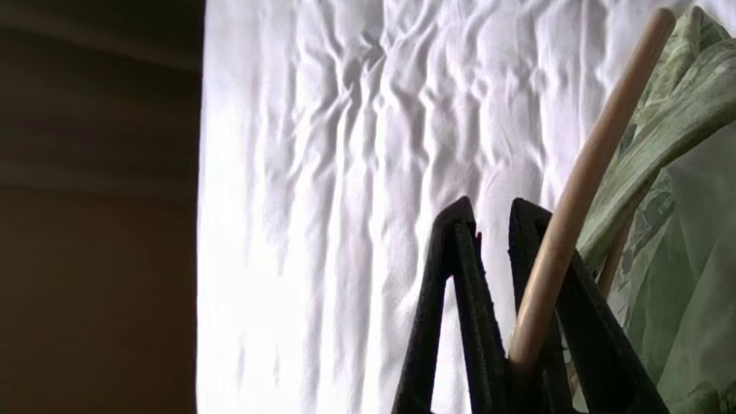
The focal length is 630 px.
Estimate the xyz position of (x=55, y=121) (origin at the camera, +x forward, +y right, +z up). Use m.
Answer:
(1.599, -0.732, 0.199)

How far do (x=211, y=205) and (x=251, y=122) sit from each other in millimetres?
136

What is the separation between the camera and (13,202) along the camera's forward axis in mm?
1569

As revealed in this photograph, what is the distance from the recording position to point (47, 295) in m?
1.632

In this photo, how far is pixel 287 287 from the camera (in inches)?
29.50

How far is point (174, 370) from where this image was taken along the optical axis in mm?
1849

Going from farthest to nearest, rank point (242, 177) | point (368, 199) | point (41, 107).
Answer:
1. point (41, 107)
2. point (242, 177)
3. point (368, 199)

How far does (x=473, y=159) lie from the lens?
22.84 inches

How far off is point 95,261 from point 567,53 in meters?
1.478

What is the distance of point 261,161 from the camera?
79.2 centimetres

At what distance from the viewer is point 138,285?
176.8 cm

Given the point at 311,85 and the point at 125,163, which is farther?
the point at 125,163

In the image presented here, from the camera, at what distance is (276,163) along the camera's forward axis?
0.772 meters

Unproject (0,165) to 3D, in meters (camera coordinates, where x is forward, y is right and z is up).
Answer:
(1.542, -0.828, 0.092)

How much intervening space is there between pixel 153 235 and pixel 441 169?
1.340 m

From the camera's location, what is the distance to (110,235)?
170.9 cm

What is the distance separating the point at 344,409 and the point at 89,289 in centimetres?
121.9

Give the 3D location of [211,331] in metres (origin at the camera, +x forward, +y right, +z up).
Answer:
(0.847, -0.202, -0.166)

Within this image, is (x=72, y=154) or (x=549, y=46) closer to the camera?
(x=549, y=46)

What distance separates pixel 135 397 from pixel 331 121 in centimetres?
137.4

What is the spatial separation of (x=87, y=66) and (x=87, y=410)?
0.878 m

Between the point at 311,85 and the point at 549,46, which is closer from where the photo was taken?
the point at 549,46

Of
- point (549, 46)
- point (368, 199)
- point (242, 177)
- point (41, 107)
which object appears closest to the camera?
point (549, 46)
